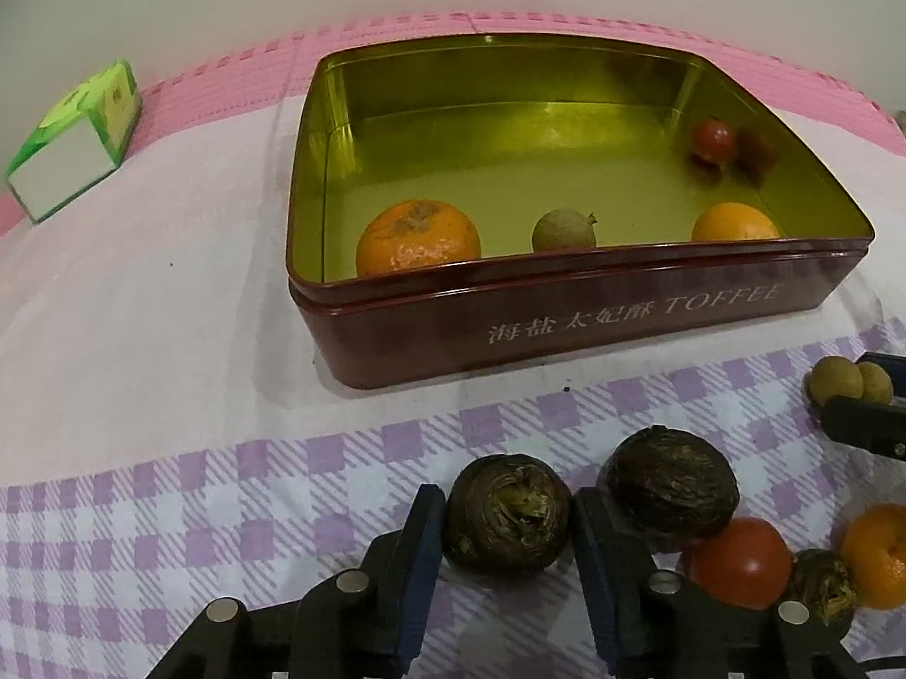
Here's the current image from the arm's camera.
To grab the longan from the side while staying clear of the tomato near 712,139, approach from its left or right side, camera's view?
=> left
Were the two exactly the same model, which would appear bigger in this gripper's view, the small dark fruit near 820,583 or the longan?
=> the small dark fruit
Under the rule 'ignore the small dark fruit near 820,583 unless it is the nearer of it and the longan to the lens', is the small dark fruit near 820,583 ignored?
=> no
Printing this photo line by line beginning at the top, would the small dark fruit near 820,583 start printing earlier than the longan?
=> no
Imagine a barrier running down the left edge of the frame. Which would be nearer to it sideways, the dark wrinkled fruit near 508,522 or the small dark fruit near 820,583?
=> the dark wrinkled fruit
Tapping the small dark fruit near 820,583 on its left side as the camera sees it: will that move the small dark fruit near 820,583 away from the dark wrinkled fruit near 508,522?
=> yes
